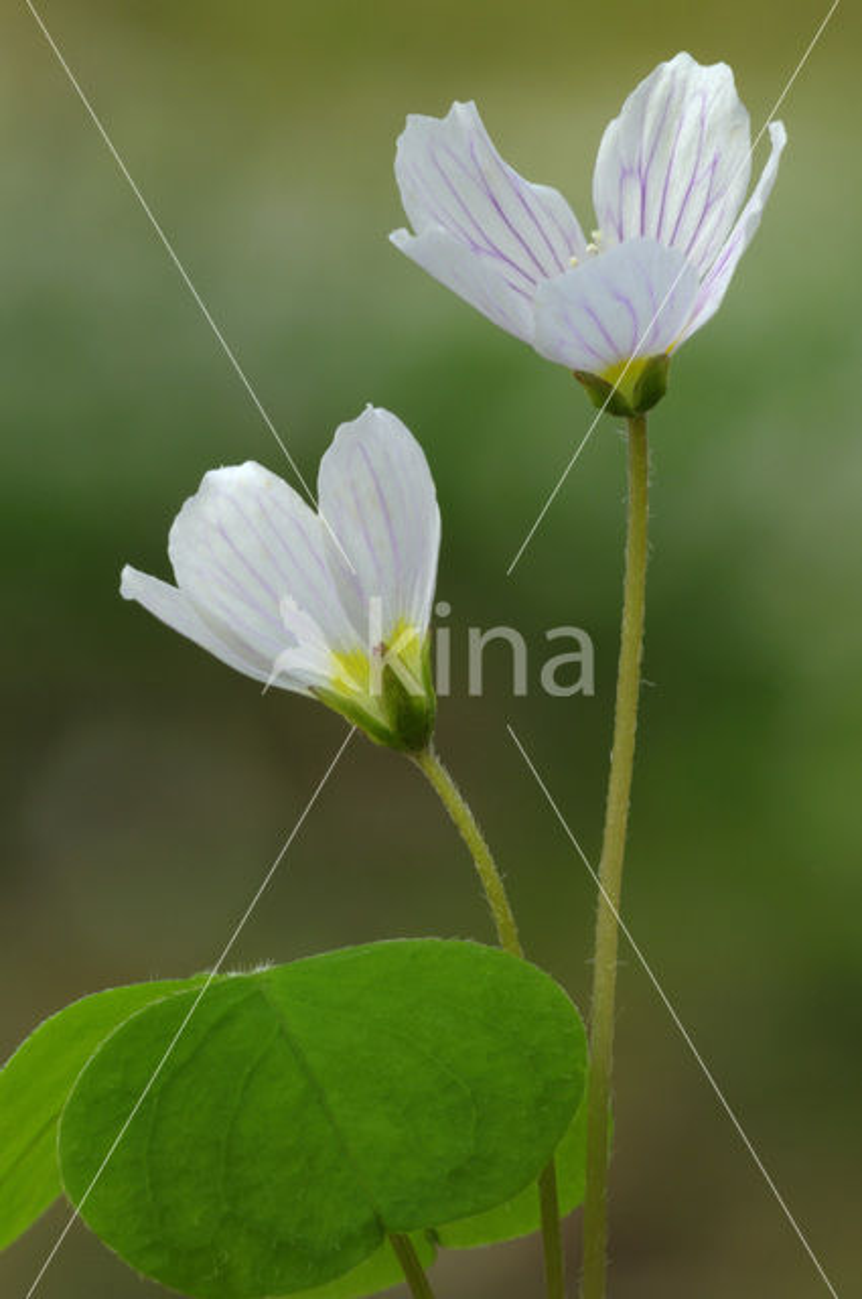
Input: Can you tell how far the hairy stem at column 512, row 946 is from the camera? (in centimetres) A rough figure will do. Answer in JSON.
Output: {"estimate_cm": 11}
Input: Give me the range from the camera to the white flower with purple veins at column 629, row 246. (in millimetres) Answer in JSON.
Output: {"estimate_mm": 115}
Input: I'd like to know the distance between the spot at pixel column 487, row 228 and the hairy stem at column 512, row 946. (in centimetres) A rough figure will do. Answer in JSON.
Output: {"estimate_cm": 4}
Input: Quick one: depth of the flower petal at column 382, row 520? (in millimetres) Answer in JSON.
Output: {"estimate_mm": 120}
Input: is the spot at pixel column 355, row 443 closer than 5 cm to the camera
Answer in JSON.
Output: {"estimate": false}
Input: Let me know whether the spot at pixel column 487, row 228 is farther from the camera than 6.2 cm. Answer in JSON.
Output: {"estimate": true}
